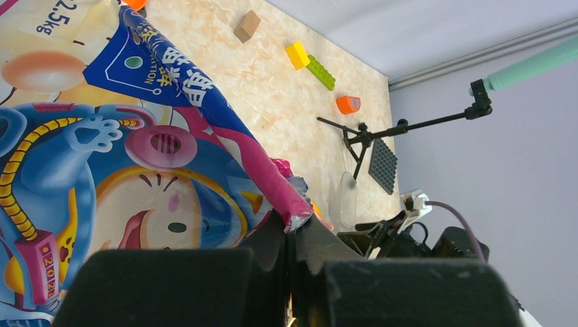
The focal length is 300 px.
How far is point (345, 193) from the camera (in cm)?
70.4
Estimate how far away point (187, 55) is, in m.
0.44
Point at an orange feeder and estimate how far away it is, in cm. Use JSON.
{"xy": [347, 102], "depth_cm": 71.2}
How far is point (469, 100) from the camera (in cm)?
85.8
